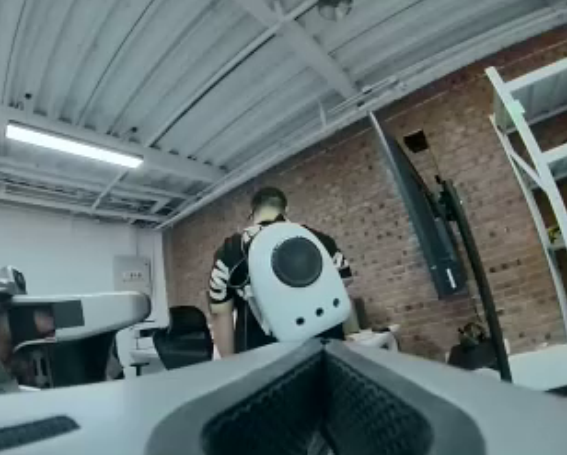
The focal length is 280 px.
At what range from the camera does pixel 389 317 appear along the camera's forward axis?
200.0cm

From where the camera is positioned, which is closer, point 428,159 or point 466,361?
point 466,361

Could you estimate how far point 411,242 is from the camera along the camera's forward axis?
193.5cm

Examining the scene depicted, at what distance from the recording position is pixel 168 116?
245.4cm

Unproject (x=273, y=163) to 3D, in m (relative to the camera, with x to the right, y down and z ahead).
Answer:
(-0.113, -0.675, 2.880)

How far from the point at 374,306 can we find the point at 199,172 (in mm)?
2515

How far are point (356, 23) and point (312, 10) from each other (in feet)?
1.178

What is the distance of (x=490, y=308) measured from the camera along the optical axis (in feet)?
3.327

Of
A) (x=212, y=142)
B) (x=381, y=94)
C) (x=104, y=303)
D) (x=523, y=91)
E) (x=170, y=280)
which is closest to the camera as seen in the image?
(x=104, y=303)

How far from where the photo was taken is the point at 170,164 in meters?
3.057

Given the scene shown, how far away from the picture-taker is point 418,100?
6.401ft

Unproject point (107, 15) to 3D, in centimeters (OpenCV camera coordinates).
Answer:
(-118.6, -133.1, 139.4)

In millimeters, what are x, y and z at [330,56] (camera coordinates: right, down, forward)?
(354, -1391, 2001)

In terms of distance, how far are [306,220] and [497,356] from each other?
190.4cm

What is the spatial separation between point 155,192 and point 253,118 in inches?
73.93

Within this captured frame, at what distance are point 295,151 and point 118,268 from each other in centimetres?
314.8

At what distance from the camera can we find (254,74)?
84.17 inches

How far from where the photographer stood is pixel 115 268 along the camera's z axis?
3.882 m

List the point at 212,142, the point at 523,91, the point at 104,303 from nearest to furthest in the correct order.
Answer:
the point at 104,303 < the point at 523,91 < the point at 212,142

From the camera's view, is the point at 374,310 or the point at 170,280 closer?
the point at 374,310

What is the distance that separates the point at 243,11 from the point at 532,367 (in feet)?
9.481

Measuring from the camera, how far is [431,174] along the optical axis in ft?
6.125
